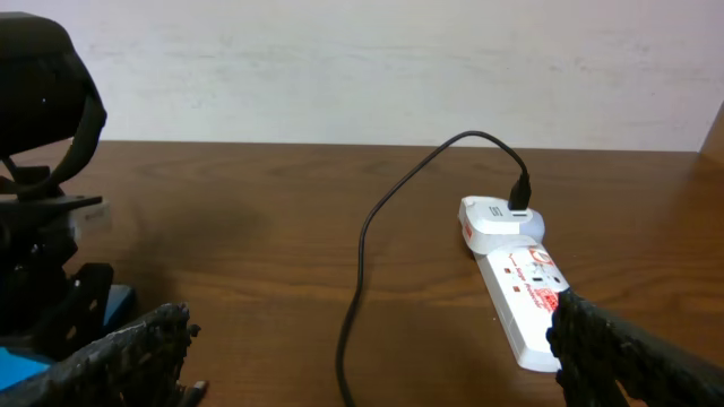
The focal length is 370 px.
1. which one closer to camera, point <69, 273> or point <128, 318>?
Point <128, 318>
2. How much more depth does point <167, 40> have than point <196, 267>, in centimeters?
17.9cm
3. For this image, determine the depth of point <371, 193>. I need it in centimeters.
47.7cm
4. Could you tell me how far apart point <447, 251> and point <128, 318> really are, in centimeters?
29.6cm
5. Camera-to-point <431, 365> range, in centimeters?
26.7cm
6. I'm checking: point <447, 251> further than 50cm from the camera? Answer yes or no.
No
